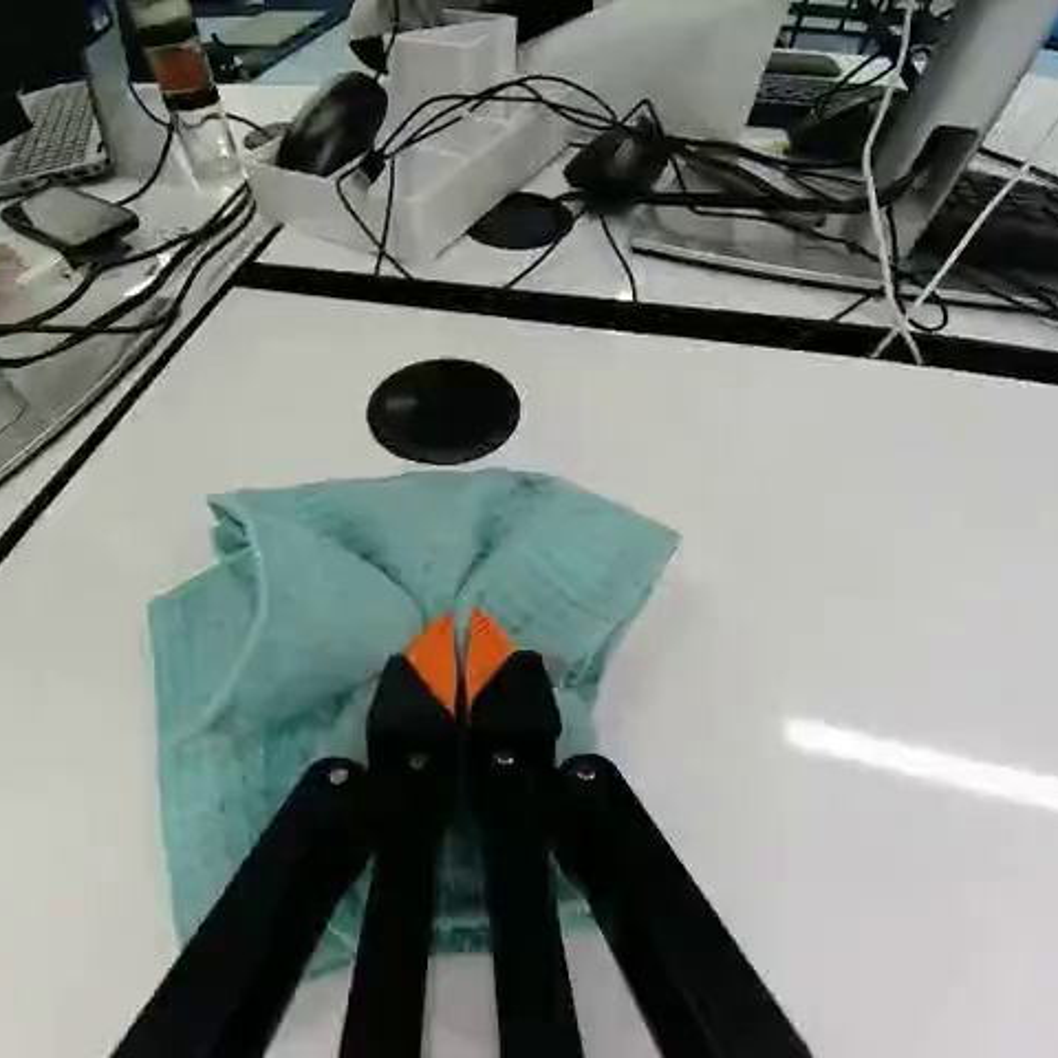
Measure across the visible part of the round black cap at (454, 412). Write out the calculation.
Physical size ≈ 8.6 cm
Edges: (366, 412), (519, 412)
Size in the image = 519 − 366 = 153 px
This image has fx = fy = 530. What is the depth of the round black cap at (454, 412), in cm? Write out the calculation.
Distance = focal length × physical size ÷ size in the image = 530 × 8.6 ÷ 153 = 29.8 cm
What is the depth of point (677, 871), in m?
0.100
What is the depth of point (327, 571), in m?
0.199
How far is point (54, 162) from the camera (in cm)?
60.3
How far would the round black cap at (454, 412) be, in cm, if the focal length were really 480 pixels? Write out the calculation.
Distance = focal length × physical size ÷ size in the image = 480 × 8.6 ÷ 153 = 27.0 cm
